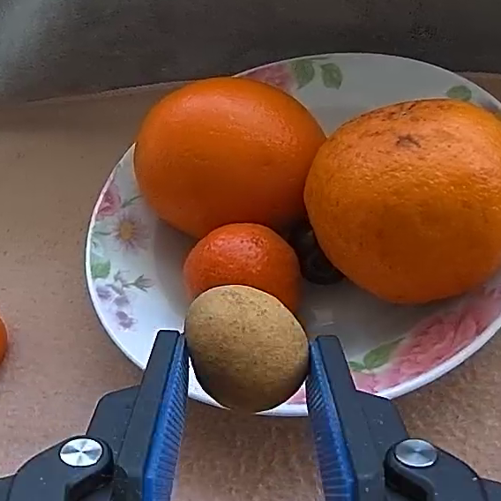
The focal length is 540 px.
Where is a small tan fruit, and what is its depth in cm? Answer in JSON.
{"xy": [249, 354], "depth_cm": 11.0}
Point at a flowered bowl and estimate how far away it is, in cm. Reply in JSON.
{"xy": [401, 349], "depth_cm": 15.8}
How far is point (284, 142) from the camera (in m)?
0.189
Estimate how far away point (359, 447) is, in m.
0.081
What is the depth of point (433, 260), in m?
0.141
